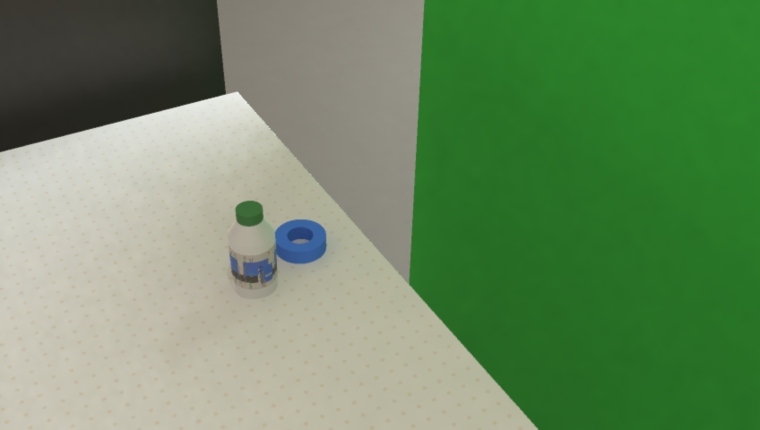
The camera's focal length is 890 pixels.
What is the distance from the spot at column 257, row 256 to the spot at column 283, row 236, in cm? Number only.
10.2
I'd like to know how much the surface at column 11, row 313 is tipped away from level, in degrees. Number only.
0
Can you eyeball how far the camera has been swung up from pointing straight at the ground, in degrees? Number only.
52
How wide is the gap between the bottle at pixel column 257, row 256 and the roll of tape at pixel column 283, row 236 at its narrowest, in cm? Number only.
2.6
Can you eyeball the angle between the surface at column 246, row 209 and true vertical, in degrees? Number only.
90
